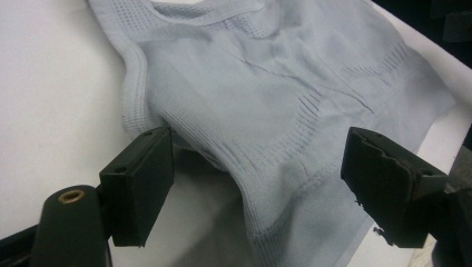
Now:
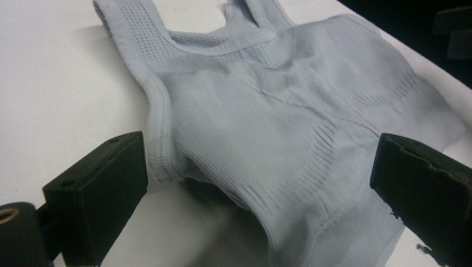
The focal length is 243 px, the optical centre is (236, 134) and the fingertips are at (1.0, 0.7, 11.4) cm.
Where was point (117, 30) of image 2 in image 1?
[96, 0]
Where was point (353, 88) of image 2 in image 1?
[342, 59]
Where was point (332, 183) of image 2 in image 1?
[314, 148]
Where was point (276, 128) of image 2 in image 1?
[260, 96]
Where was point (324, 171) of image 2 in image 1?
[307, 138]
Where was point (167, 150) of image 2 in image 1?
[141, 112]
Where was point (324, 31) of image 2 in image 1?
[314, 1]
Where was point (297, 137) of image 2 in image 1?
[281, 105]
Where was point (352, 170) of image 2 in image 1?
[335, 137]
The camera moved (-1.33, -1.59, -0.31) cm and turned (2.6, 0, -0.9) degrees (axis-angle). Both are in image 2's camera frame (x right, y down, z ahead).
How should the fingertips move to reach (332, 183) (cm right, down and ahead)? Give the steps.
Match in image 1: (314, 148)
Lens distortion: small
Corrected for the turn = (314, 148) rotated by (-2.6, 0, 0.9) degrees = (314, 160)
Parallax in y = 160 − 183 = -23 px
Pixels from centre = 160 − 134 = 26 px
Depth = (focal length × move down − pixels from centre × move ahead) / parallax = (243 × (-1.59) − 26 × (-0.31)) / (-23) = (-386.37 − (-8.06)) / (-23) = -378.31 / (-23) = 16.4 cm
Right of the camera = (x − centre x) × depth / focal length = (332 − 236) × 16.4 / 243 = 6.5 cm
Down from the camera = (y − centre y) × depth / focal length = (183 − 134) × 16.4 / 243 = 3.3 cm
From the fingertips = (right, down, depth) − fingertips = (6.5, 3.3, 16.4) − (1.0, 0.7, 11.4) = (5.5, 2.6, 5.0) cm
Would closing now pinch that exact spot? no
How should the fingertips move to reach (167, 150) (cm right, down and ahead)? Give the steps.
Match in image 1: (141, 112)
Lens distortion: small
Corrected for the turn = (141, 112) rotated by (-2.6, 0, 0.9) degrees = (142, 122)
Parallax in y = 122 − 150 = -28 px
Pixels from centre = 122 − 134 = -12 px
Depth = (focal length × move down − pixels from centre × move ahead) / parallax = (243 × (-1.59) − (-12) × (-0.31)) / (-28) = (-386.37 − 3.72) / (-28) = -390.09 / (-28) = 13.9 cm
Right of the camera = (x − centre x) × depth / focal length = (167 − 236) × 13.9 / 243 = -3.9 cm
Down from the camera = (y − centre y) × depth / focal length = (150 − 134) × 13.9 / 243 = 0.9 cm
From the fingertips = (right, down, depth) − fingertips = (-3.9, 0.9, 13.9) − (1.0, 0.7, 11.4) = (-4.9, 0.2, 2.5) cm
Would closing now pinch that exact spot? no
